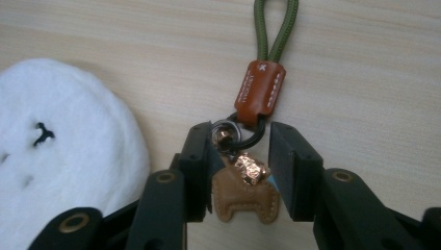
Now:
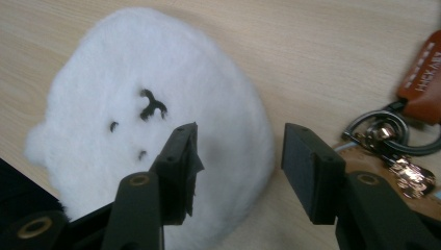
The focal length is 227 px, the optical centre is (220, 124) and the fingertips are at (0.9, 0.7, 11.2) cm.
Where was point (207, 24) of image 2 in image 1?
[105, 68]
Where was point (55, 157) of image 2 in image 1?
out of view
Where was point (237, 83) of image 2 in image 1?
[113, 109]
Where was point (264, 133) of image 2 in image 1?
[134, 147]
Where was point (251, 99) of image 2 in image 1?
[123, 120]
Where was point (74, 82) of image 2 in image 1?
out of view
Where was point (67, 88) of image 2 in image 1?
out of view
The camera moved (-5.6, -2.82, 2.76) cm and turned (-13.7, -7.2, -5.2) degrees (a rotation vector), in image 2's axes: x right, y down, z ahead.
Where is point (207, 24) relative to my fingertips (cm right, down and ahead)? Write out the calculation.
In image 1: (105, 68)
Lens distortion: small
Corrected for the turn = (105, 68) rotated by (13.7, 7.2, 5.2) degrees = (138, 1)
Shift in x = 138 − 207 = -69 px
Pixels from centre = 138 − 220 = -82 px
Depth = (focal length × move right − pixels from centre × move ahead) / shift = (227 × (-5.6) − (-82) × 2.76) / (-69) = (-1271.2 − (-226.32)) / (-69) = -1044.88 / (-69) = 15.1 cm
Right of the camera = (x − centre x) × depth / focal length = (207 − 220) × 15.1 / 227 = -0.9 cm
Down from the camera = (y − centre y) × depth / focal length = (24 − 124) × 15.1 / 227 = -6.7 cm
From the fingertips = (right, down, depth) − fingertips = (-0.9, -6.7, 15.1) − (0.9, 0.7, 11.2) = (-1.8, -7.4, 3.9) cm
Is that point where the fingertips would close? no
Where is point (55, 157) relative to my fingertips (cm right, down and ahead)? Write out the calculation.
In image 1: out of view, so can't triangulate
Depth by eye ≈ 16.3 cm
Right of the camera = (x − centre x) × depth / focal length = (55 − 220) × 16.3 / 227 = -11.8 cm
Down from the camera = (y − centre y) × depth / focal length = (157 − 124) × 16.3 / 227 = 2.4 cm
From the fingertips = (right, down, depth) − fingertips = (-11.8, 2.4, 16.3) − (0.9, 0.7, 11.2) = (-12.7, 1.7, 5.1) cm
Is that point where the fingertips would close? no
